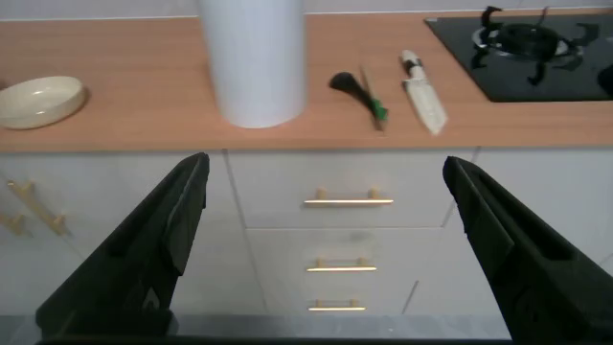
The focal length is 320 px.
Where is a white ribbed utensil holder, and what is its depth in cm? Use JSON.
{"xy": [253, 58], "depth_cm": 38.4}
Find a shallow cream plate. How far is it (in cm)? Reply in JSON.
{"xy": [39, 101], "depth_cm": 51.7}
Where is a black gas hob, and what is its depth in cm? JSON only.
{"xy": [527, 48], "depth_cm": 61.6}
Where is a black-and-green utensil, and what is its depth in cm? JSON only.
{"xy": [361, 94], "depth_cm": 49.9}
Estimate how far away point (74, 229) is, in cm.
63.3
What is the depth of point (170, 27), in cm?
77.6
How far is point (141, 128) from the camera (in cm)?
45.1
